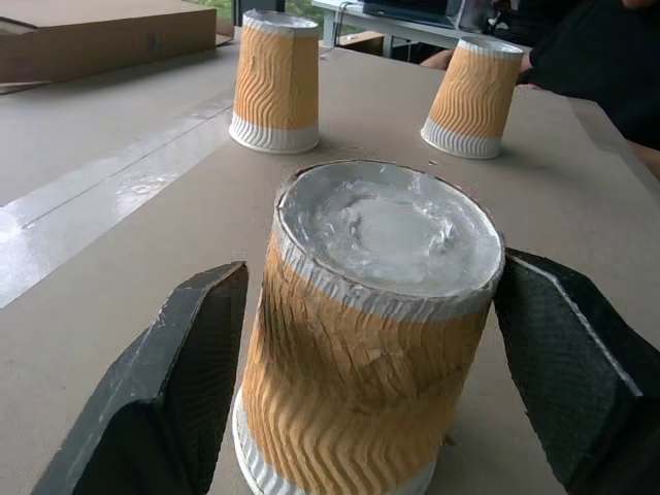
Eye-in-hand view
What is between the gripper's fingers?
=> An upside-down paper cup.
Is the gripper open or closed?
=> The gripper is open, with its fingers on either side of a cup.
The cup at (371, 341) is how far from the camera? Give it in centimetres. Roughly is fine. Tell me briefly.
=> About 7 centimeters.
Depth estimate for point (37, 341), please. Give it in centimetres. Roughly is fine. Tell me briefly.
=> About 14 centimeters.
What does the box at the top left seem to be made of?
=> It seems to be made of brown cardboard.
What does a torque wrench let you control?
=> How tightly a bolt is turned.
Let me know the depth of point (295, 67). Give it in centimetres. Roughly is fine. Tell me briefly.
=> I'd say 26 centimeters.
